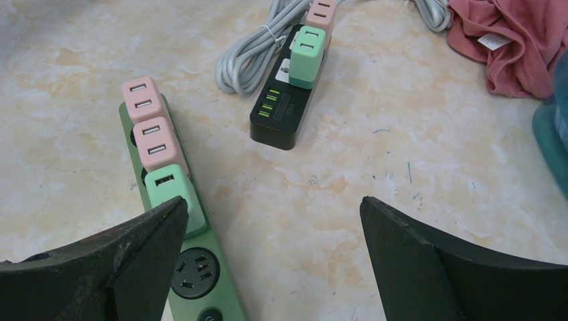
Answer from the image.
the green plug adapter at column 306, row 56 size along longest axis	2.2 in
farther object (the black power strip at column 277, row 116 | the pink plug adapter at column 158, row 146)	The black power strip
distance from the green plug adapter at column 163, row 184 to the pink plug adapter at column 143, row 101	2.9 in
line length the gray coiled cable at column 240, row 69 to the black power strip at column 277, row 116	2.6 in
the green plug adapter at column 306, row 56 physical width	1.2 in
